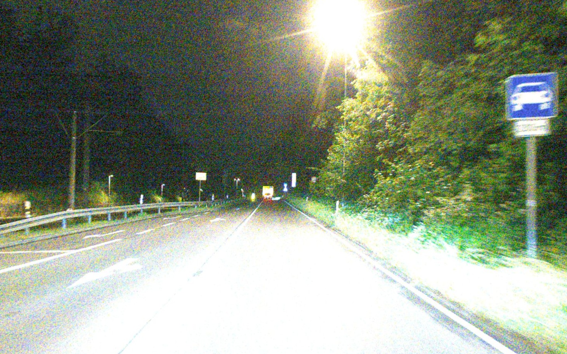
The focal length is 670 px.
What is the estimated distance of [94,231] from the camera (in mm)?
26628

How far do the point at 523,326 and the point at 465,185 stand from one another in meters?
7.11

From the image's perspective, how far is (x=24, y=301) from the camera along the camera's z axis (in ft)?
29.4

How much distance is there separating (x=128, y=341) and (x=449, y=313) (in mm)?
4109

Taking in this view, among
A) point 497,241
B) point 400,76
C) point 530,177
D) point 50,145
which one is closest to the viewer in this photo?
point 497,241

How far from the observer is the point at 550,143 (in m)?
11.4

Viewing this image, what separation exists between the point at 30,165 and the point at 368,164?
56.9 meters

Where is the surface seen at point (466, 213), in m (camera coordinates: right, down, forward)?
(3.64, 0.70, 13.28)

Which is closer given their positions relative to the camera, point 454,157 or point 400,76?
point 454,157

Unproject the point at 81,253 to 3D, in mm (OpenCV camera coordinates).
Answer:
(-4979, 1810, 16371)

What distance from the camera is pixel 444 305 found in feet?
29.7

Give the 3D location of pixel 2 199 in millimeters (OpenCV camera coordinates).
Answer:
(-21479, 1604, 50823)

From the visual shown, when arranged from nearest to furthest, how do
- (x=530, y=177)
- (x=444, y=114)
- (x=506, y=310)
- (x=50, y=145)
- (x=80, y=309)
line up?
(x=506, y=310), (x=80, y=309), (x=530, y=177), (x=444, y=114), (x=50, y=145)

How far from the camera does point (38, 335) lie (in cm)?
689

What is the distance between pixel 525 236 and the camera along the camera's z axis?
1229 cm

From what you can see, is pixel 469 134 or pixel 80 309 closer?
pixel 80 309

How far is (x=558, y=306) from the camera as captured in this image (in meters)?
7.03

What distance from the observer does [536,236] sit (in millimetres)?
12008

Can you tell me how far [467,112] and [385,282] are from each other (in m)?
5.11

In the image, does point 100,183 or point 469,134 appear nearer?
point 469,134

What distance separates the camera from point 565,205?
1142cm

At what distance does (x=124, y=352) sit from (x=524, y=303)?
14.7ft

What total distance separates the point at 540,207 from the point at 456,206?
9.19 feet
